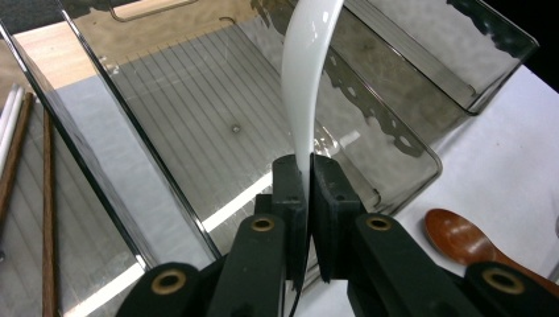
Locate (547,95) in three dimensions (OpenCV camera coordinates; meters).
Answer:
(0.355, -0.083, 0.377)

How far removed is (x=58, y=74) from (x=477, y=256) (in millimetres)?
388

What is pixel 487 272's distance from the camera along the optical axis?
0.188 ft

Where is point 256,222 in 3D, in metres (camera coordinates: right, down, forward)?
(-0.006, 0.016, 0.072)

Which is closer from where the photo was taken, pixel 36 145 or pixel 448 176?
pixel 36 145

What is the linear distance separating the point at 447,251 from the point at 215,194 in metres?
0.197

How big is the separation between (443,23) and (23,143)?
1.414 ft

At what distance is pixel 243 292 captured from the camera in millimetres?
50

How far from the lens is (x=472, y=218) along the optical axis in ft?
0.889

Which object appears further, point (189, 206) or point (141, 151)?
point (141, 151)

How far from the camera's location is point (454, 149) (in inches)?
11.94

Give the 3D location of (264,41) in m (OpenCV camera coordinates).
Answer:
(-0.016, -0.127, 0.310)

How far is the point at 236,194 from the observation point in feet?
0.761

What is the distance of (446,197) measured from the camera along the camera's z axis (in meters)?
0.275

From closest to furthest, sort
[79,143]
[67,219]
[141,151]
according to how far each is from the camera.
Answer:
[79,143]
[67,219]
[141,151]

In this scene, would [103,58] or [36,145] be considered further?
[103,58]

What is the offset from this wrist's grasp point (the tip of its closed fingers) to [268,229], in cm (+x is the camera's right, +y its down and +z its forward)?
(-1.2, 1.0, -4.4)

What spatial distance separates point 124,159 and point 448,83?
0.358 m

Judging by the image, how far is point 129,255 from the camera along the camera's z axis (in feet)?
0.650

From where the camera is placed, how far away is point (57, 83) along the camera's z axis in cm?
24.2

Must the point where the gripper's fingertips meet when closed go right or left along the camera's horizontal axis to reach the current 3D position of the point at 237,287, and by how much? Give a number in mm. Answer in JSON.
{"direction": "left", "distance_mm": 17}

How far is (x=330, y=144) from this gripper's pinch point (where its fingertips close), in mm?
164

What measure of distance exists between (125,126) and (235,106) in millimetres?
95

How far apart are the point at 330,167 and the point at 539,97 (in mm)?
437

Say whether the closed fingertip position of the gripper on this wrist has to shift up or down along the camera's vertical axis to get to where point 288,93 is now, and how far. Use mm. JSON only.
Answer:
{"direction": "up", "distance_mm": 29}

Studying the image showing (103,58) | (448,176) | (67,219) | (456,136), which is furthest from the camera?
(456,136)

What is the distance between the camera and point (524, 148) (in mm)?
327
